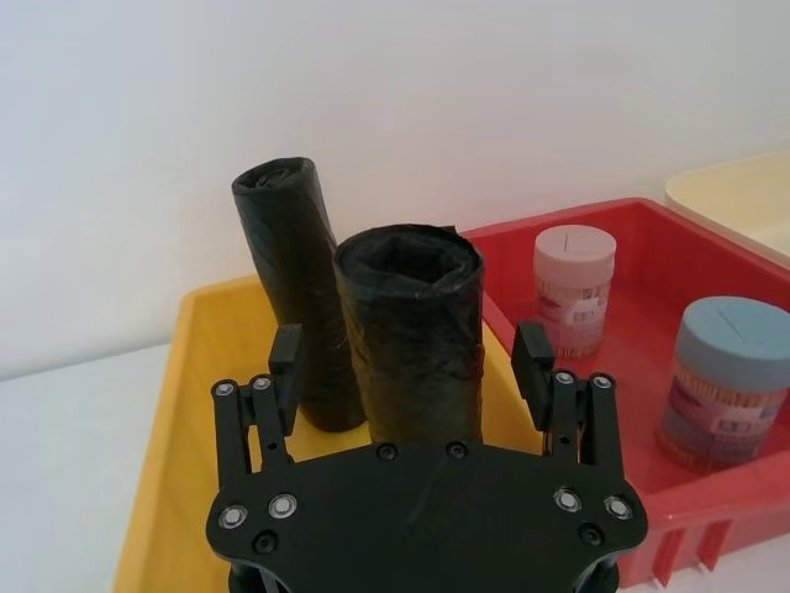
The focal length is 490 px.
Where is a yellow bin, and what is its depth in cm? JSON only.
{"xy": [226, 326], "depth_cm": 37.6}
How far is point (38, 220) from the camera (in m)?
0.364
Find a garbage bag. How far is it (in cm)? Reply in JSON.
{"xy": [278, 197], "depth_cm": 23.2}
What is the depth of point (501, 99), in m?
0.382
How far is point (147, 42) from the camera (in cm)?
31.5
